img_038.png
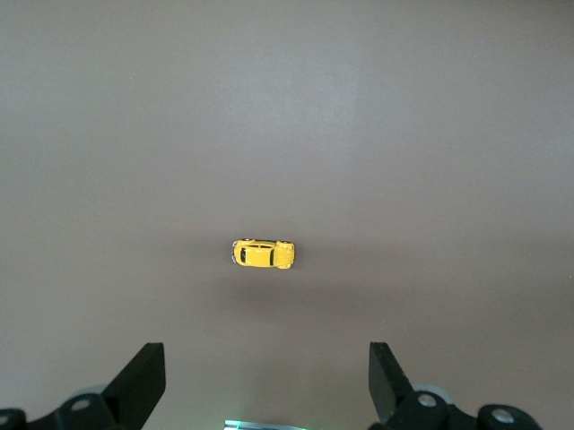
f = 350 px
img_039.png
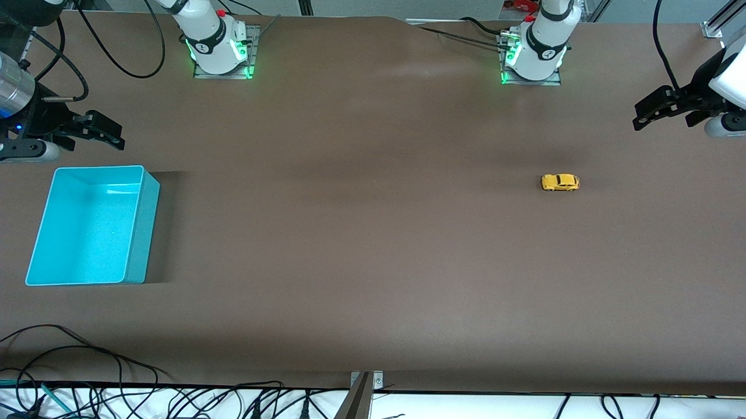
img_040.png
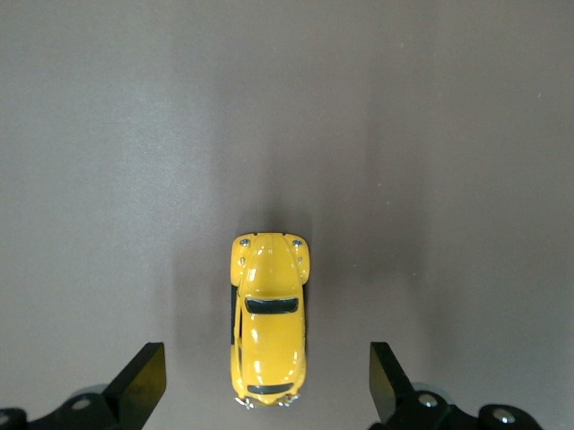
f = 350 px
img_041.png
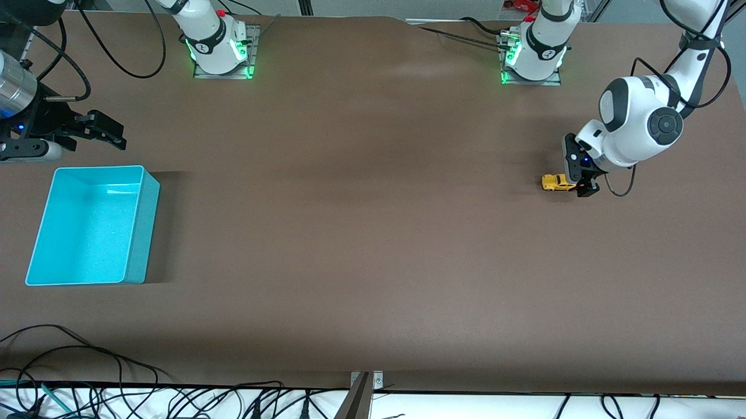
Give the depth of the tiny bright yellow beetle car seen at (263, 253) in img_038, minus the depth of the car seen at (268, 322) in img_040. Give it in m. 0.399 metres
